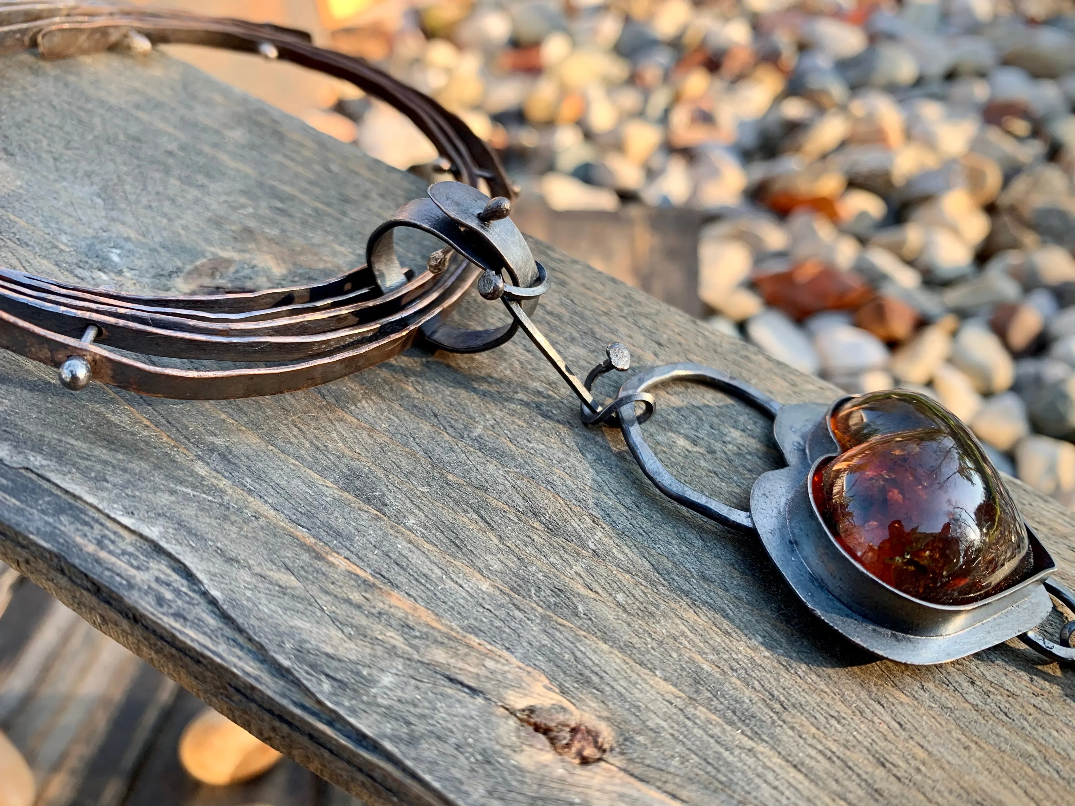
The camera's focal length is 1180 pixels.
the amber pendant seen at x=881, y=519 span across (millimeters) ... 29
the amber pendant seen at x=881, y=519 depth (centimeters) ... 14.0
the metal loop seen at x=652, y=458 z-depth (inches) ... 6.1
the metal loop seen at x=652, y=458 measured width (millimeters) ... 21
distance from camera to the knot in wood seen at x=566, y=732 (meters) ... 0.132
